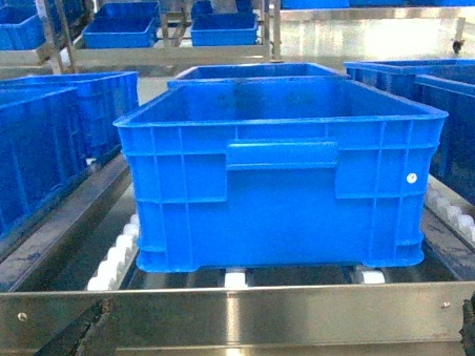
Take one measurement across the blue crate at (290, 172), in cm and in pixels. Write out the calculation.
Real size ≈ 28.8 cm
Edges: (134, 177), (427, 169)
Size in pixels = √((427 − 134)² + (177 − 169)²) = 293 px
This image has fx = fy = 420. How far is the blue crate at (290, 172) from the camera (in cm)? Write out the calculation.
Distance = focal length × real size / size in pixels = 420 × 28.8 / 293 = 41.3 cm
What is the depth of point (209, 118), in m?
0.80
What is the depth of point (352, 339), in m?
0.42
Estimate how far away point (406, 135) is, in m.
0.40
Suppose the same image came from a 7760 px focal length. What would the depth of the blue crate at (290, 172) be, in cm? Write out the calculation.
Distance = focal length × real size / size in pixels = 7760 × 28.8 / 293 = 762.8 cm
